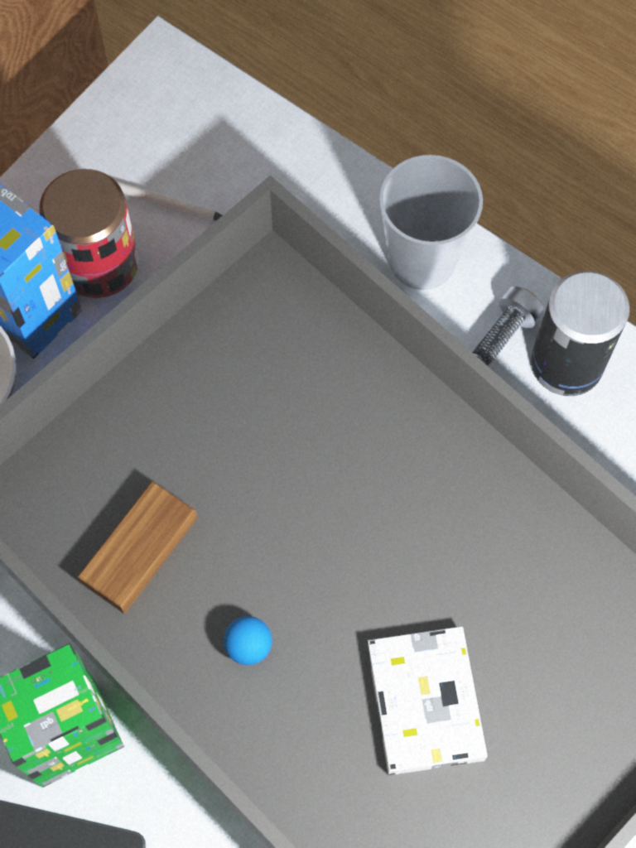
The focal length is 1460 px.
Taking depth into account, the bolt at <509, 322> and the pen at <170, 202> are 1.1 feet apart.
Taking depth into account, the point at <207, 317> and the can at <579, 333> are 1.1 feet apart.
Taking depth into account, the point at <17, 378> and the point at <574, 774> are 1.9 feet apart.
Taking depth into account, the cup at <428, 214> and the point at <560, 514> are 1.0 feet apart.
